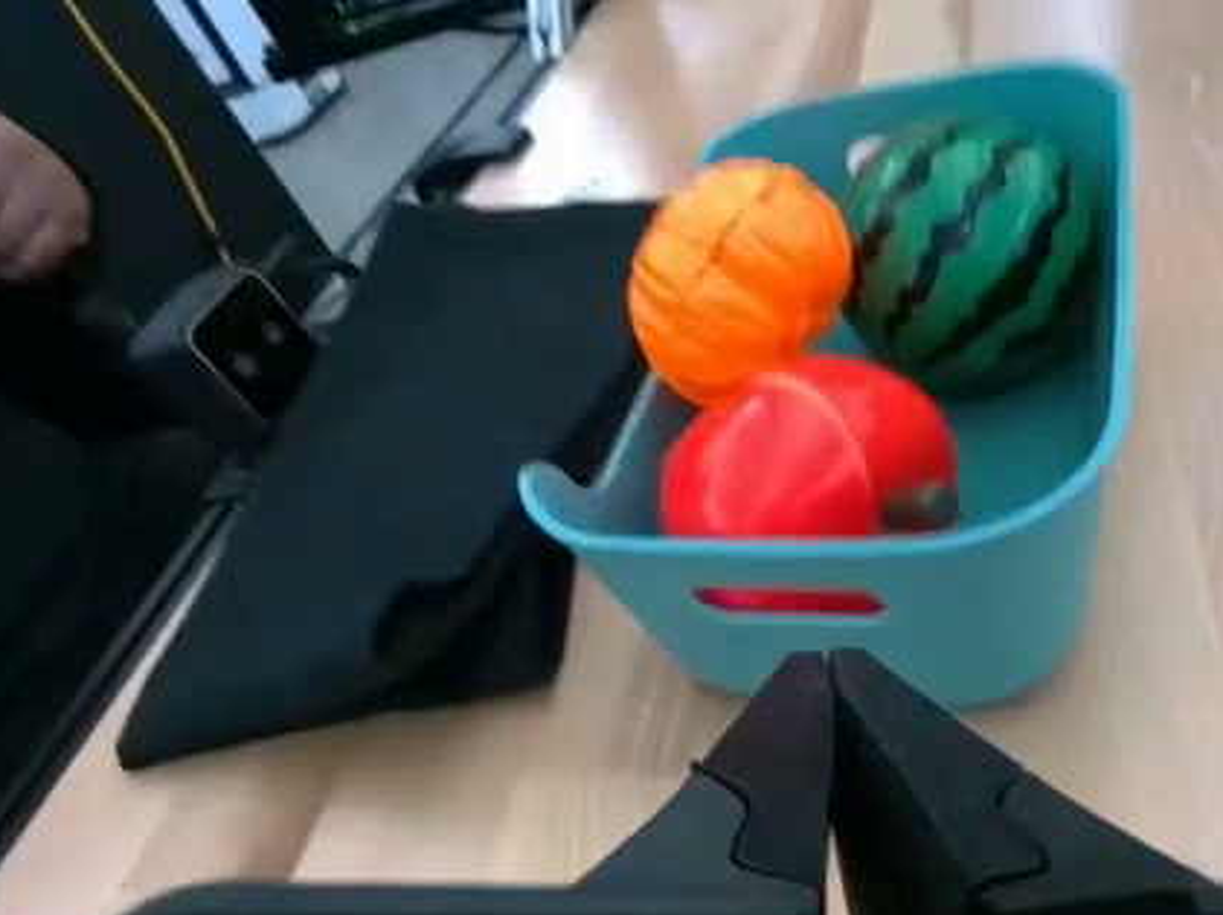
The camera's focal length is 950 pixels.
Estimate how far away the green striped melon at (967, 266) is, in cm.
21.7
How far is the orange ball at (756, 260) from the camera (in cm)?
20.7
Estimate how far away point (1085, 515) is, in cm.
14.3
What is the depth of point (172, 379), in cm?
29.6
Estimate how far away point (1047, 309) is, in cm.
21.0
